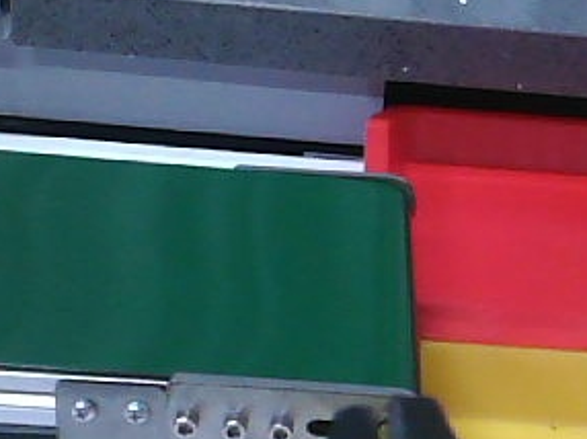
Distance of the spot at pixel x=212, y=335 from the lens? No need to be exact. 33 centimeters
Estimate depth: the spot at pixel x=196, y=298. No need to be exact. 35 centimeters
How far away from the viewer does the spot at pixel x=540, y=384 sit? No need to be exact. 40 centimeters
Report the point-to-point distance between the spot at pixel x=436, y=140 and the spot at pixel x=540, y=384. No need to be exact. 24 centimeters
